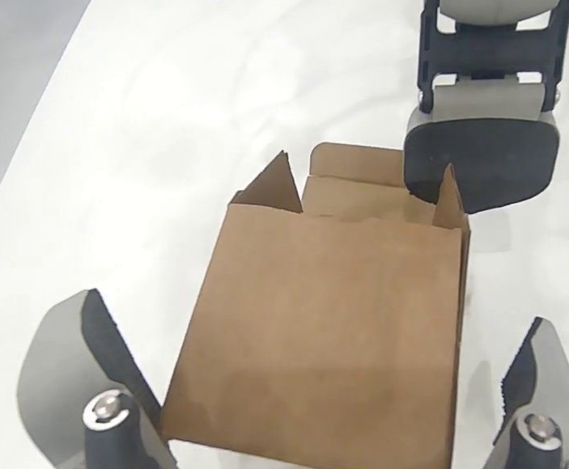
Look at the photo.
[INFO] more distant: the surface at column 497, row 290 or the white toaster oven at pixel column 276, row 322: not found
[INFO] the surface at column 501, row 303 depth: 18.2cm
[INFO] farther one between the surface at column 12, row 432 and the surface at column 251, row 35: the surface at column 251, row 35
[INFO] the carton at pixel column 329, row 336 camera distance: 10.0cm
